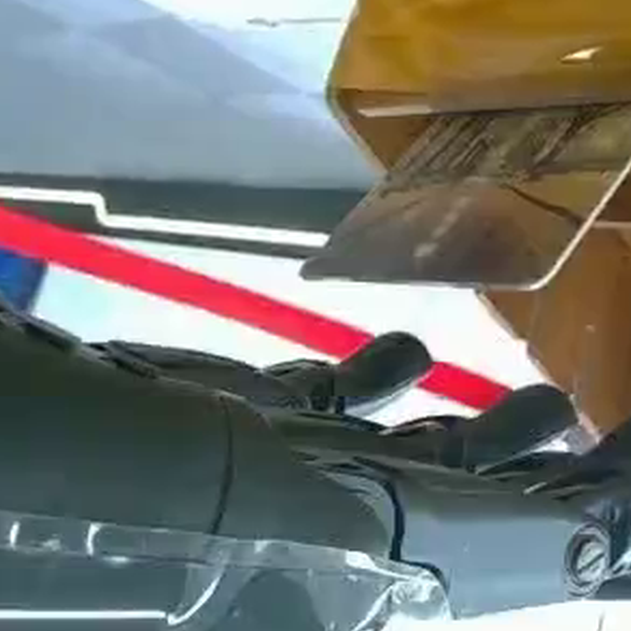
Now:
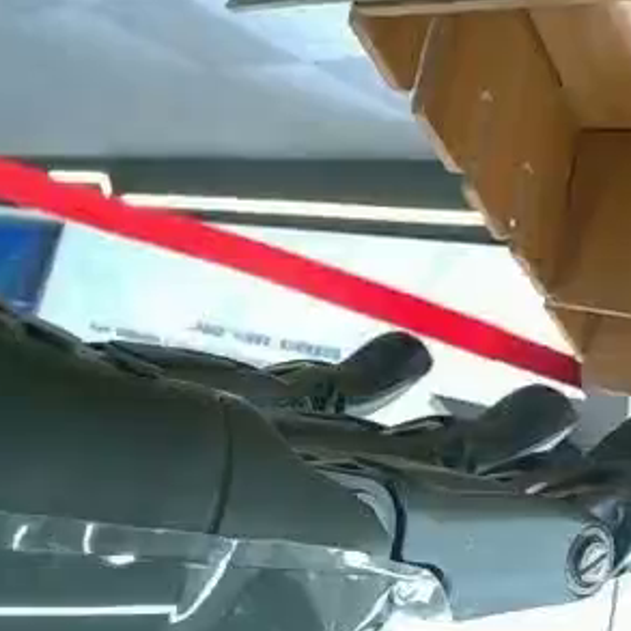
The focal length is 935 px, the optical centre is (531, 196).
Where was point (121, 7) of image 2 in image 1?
[123, 32]
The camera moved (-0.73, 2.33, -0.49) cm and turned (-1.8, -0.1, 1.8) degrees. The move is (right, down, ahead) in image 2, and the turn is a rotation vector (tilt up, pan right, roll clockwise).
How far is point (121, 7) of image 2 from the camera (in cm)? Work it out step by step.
Same point in image 1: (123, 32)
Lens distortion: small
With the camera's turn undone = (123, 32) rotated by (1.8, 0.1, -1.8) degrees = (117, 15)
Parallax in y = 15 - 7 = 8 px, too small to triangulate
Depth by eye ≈ 276.7 cm
